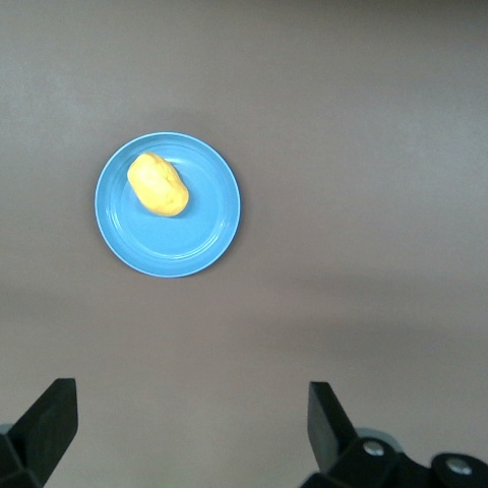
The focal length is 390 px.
**I'd like to know the vertical offset, gripper frame, from my fingers' line to the plate at x=199, y=235.**
Up by 0.028 m

**In the approach direction, what's the distance between the fingertips and the plate at x=199, y=235?**
0.404 m

